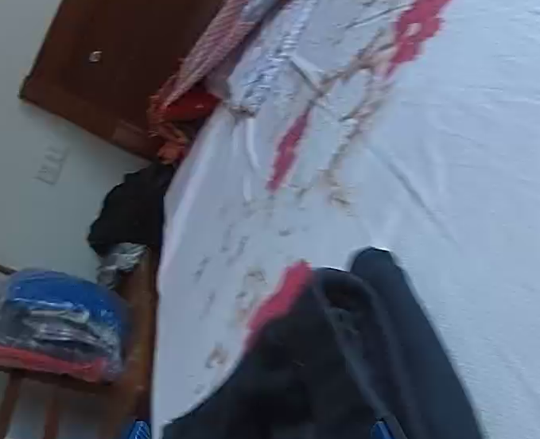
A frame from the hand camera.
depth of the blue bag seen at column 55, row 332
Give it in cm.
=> 120.5 centimeters from the camera.
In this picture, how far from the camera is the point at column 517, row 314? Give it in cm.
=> Its depth is about 20.1 centimeters.
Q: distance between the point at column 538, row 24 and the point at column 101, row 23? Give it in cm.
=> ~169.5 centimeters
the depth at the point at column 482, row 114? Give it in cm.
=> 28.8 centimeters.
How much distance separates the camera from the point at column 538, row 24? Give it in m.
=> Its depth is about 0.268 meters.
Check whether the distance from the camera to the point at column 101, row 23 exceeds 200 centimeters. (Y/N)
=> N
